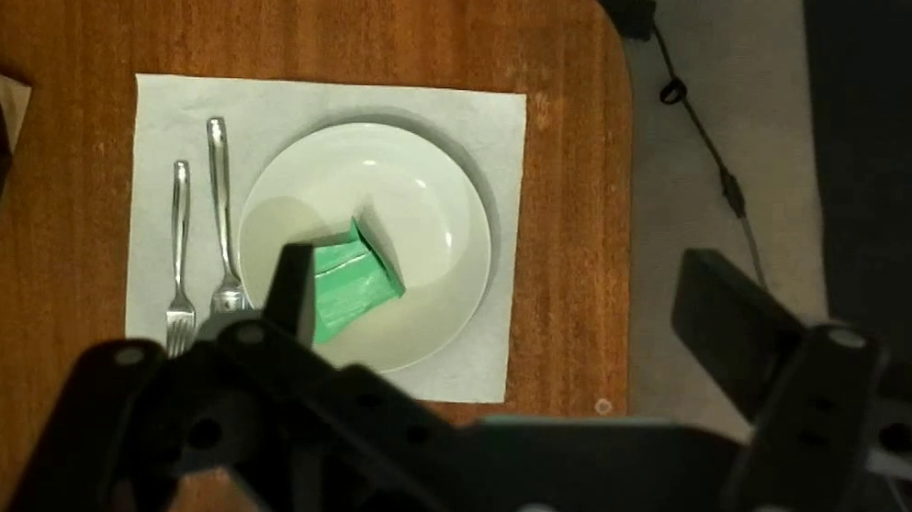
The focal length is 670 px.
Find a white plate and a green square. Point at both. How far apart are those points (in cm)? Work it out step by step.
White plate: pixel (435, 233), depth ~ 59.6 cm
Green square: pixel (356, 283), depth ~ 57.9 cm
Offset across the image ~ 8.1 cm
Depth offset = 59.6 - 57.9 = 1.7 cm
Distance = sqrt(offset across the image**2 + depth offset**2) = sqrt(8.1**2 + 1.7**2) = 8.3 cm
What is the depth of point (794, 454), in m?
0.081
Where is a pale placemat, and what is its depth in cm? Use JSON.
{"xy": [168, 123], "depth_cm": 61.2}
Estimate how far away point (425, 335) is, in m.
0.596
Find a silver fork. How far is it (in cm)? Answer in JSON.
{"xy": [181, 240], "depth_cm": 61.7}
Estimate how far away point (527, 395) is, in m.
0.617
